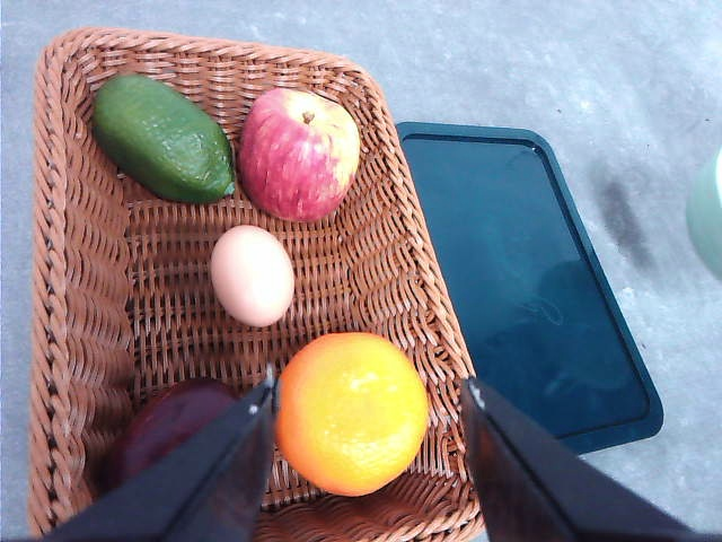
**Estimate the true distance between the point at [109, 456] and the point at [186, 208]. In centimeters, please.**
15.5

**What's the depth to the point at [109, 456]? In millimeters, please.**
210

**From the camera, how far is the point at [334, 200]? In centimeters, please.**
30.8

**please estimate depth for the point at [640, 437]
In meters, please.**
0.363

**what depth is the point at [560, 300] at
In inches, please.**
15.6

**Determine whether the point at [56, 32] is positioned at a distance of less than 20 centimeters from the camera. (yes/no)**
no

